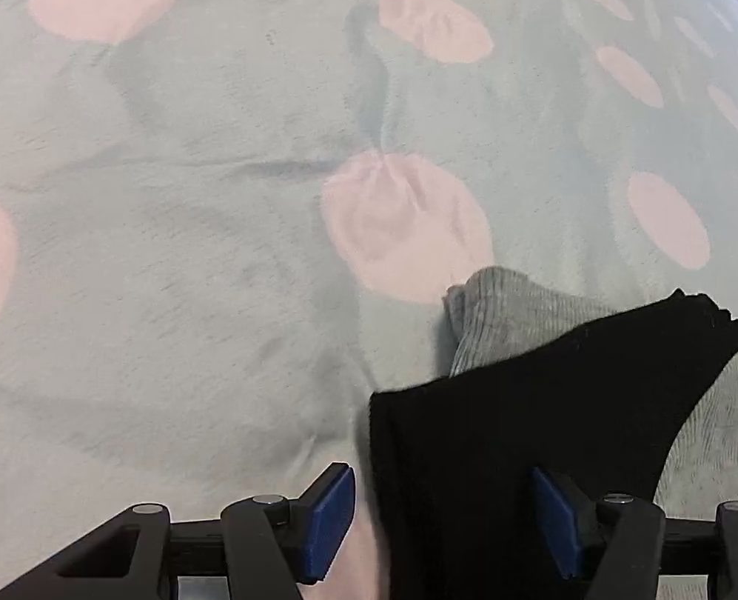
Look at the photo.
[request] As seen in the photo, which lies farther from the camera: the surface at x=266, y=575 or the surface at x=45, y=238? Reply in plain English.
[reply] The surface at x=45, y=238 is deeper.
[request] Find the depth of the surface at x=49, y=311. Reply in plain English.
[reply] Its depth is about 5.7 inches.
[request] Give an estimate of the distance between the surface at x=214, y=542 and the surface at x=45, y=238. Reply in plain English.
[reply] About 4.6 inches apart.
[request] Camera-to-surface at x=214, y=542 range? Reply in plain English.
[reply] Depth: 3.6 inches.
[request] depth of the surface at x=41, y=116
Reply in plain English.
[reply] Roughly 6.7 inches.
